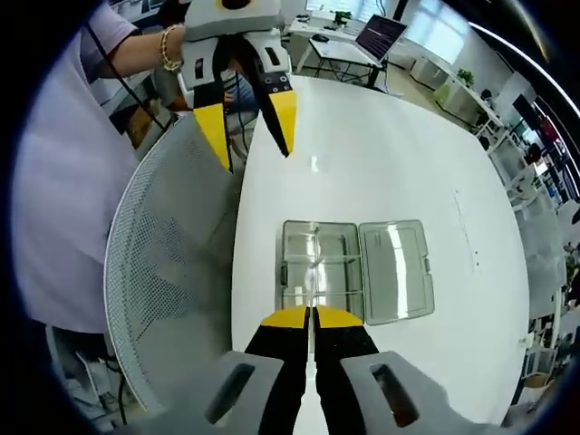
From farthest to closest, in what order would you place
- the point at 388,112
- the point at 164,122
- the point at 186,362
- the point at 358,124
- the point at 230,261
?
the point at 164,122
the point at 388,112
the point at 358,124
the point at 230,261
the point at 186,362

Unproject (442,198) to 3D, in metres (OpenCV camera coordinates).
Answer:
(0.385, -0.065, 0.430)

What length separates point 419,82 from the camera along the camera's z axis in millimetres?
2820

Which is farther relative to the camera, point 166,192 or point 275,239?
point 275,239

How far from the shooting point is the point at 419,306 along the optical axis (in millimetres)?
240

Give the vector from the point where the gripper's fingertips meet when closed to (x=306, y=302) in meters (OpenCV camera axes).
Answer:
(-0.008, 0.072, 0.155)

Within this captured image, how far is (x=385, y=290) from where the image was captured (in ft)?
0.862

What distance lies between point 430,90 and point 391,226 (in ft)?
15.699

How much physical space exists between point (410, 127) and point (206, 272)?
73.8 centimetres

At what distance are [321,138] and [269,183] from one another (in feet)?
0.606

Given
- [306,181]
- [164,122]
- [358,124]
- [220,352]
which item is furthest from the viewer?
[164,122]

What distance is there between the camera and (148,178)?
18.1 centimetres

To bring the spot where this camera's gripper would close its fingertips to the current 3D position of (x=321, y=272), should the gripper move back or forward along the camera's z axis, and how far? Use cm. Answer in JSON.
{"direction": "forward", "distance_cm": 17.8}

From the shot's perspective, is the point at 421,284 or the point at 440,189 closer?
the point at 421,284

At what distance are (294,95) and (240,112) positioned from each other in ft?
3.288

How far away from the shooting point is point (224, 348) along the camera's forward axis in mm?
250

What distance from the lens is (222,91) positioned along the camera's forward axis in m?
0.103

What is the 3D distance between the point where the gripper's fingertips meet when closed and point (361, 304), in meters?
0.162

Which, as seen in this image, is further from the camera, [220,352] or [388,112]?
[388,112]

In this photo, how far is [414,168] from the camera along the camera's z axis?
0.454 meters

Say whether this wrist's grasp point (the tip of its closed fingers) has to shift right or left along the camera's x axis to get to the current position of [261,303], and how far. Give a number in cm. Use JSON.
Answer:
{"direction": "left", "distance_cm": 7.9}

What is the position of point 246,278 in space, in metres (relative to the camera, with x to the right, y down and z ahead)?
(-0.092, 0.091, 0.285)

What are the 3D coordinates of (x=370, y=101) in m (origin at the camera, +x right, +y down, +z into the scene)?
(0.241, -0.443, 0.573)

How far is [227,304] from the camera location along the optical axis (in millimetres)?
291

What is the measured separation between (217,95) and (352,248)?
0.922ft

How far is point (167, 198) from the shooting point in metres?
0.216

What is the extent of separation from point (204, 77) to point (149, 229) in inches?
7.74
